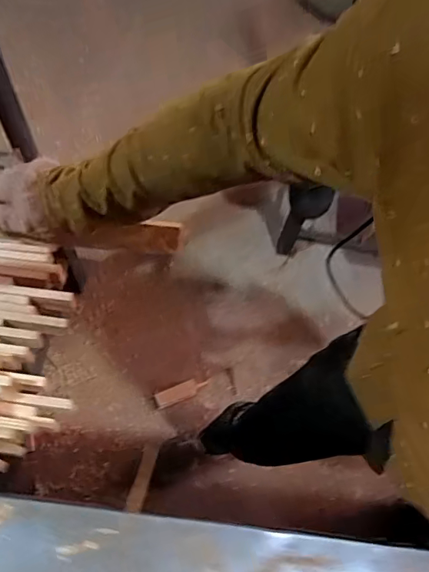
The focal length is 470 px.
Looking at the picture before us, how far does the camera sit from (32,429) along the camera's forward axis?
2.111 ft

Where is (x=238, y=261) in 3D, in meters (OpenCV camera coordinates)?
(0.059, -0.042, 1.435)

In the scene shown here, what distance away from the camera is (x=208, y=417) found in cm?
119.8

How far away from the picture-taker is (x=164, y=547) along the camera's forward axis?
16.71 inches

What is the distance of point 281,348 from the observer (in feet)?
4.270

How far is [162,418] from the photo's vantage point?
3.881 feet

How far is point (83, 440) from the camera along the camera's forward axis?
1.128 m

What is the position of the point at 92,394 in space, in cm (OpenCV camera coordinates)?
(-33.1, 30.2, 120.2)

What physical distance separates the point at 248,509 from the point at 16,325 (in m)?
0.726

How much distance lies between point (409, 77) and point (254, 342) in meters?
1.117

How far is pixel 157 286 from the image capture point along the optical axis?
1395 millimetres

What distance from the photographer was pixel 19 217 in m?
0.520

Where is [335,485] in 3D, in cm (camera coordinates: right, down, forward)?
(29.7, 50.9, 111.7)

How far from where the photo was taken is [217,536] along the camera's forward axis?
435 millimetres

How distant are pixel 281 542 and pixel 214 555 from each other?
0.228 feet
